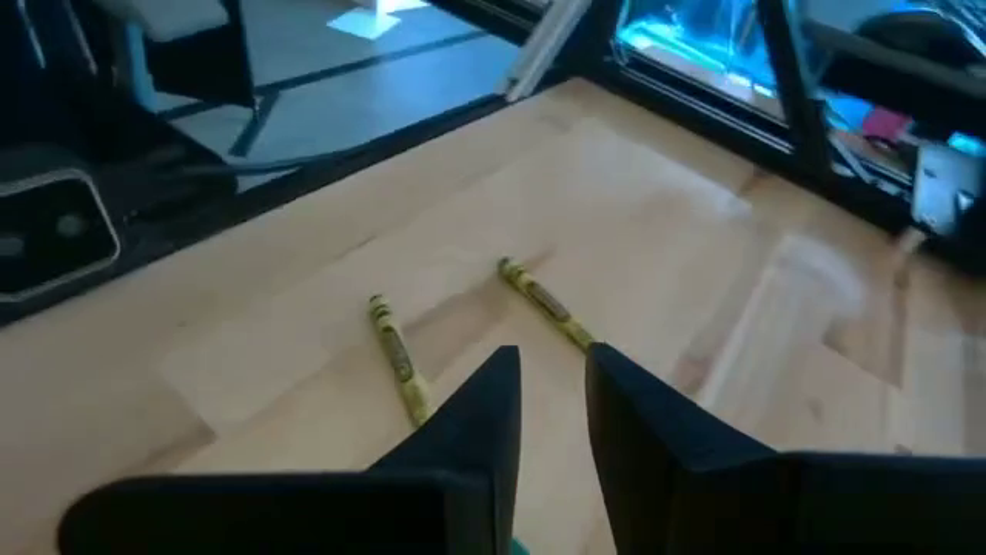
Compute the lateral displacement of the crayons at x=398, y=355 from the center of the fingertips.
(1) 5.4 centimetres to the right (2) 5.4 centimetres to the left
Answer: (2)
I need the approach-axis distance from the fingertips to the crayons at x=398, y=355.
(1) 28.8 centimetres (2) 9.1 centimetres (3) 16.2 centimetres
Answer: (2)
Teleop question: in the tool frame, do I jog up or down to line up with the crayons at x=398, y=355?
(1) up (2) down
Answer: (2)
